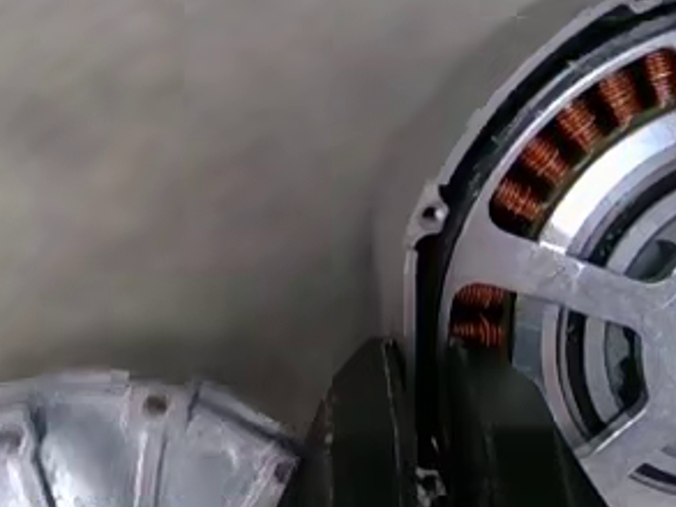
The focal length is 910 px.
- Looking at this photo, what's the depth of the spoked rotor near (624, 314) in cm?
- The camera sees the spoked rotor near (624, 314) at a depth of 9.6 cm.
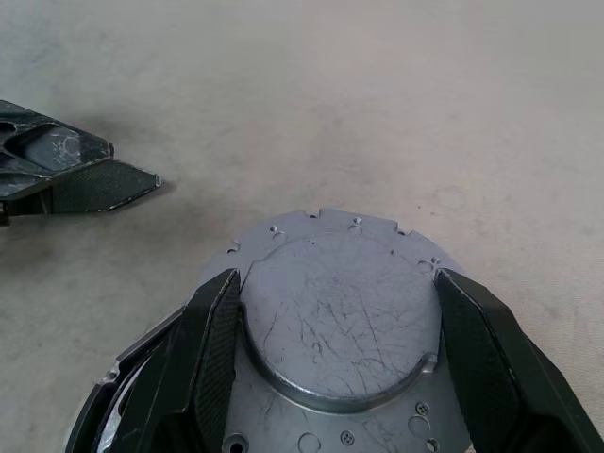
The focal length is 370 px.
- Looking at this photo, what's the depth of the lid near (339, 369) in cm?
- The camera sees the lid near (339, 369) at a depth of 8.6 cm.
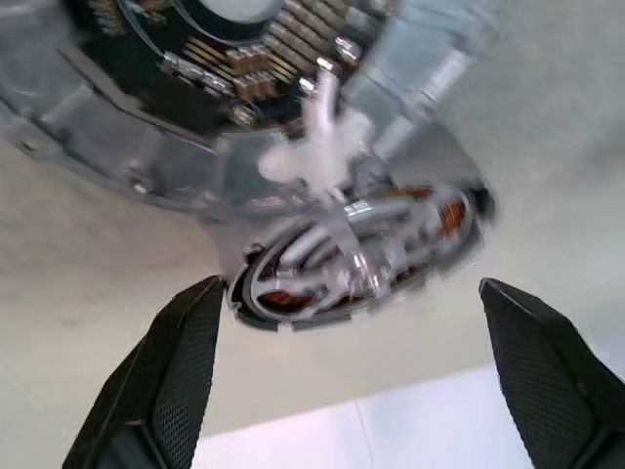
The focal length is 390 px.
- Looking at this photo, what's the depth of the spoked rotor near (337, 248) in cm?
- The camera sees the spoked rotor near (337, 248) at a depth of 12.1 cm.
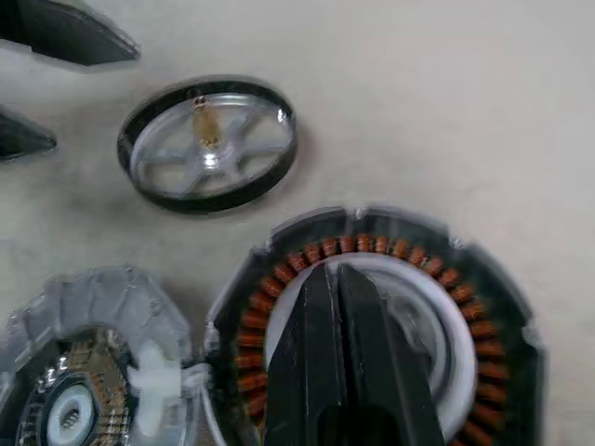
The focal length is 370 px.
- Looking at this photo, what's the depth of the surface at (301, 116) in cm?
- The camera sees the surface at (301, 116) at a depth of 20.3 cm.
